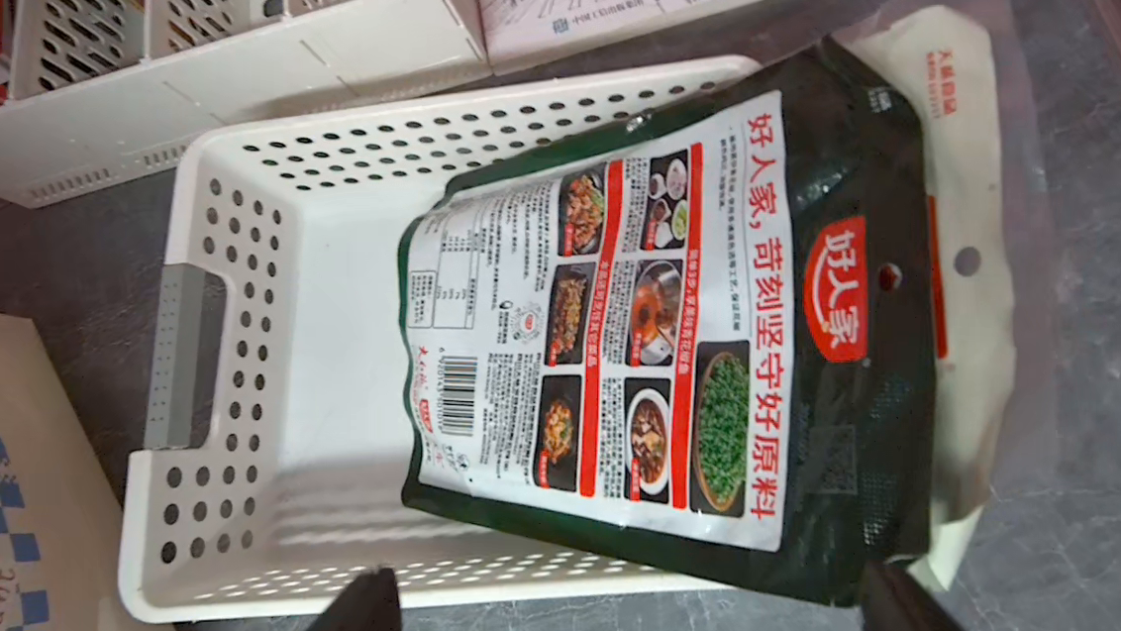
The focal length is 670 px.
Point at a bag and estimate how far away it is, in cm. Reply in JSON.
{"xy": [667, 328], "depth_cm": 28.1}
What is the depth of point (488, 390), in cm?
31.5
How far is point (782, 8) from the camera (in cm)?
40.3
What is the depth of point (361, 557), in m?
0.340
